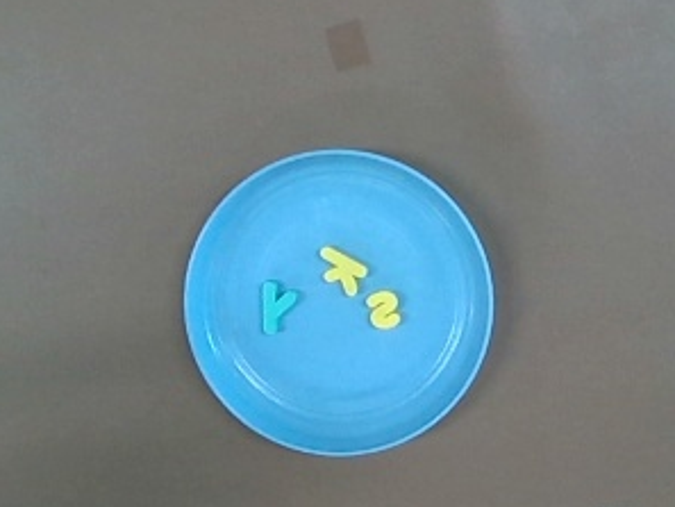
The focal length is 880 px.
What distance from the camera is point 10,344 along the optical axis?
61.3cm

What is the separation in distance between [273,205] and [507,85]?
17.2 cm

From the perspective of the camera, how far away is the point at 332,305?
23.05 inches

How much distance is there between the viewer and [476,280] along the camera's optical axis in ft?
1.86

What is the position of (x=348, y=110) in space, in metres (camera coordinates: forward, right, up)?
(0.576, 0.008, 0.095)

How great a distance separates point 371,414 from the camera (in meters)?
0.59

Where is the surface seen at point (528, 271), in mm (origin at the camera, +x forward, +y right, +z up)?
(579, 127, -12)

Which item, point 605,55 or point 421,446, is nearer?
point 605,55

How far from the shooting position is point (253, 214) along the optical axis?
0.58 metres

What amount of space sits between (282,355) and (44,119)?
22.3 centimetres

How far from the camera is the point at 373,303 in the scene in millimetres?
581

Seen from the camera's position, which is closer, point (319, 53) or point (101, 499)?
point (319, 53)

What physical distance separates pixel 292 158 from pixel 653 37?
0.812 ft

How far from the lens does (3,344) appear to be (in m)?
0.61

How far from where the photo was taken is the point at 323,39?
0.57 m

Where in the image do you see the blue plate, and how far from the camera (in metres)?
[342, 405], 0.591 metres

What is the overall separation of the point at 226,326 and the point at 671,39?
0.35 metres
